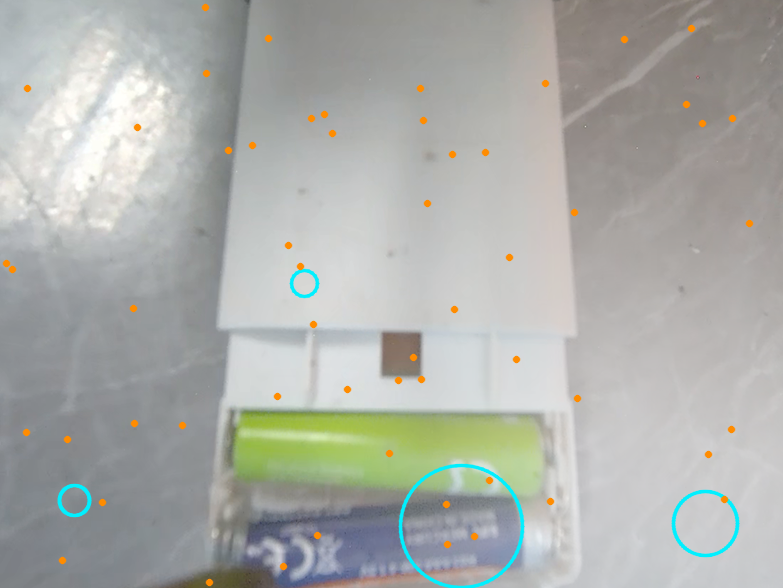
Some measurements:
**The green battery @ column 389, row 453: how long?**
A ruler laid along the green battery @ column 389, row 453 would read about 4.5 cm.

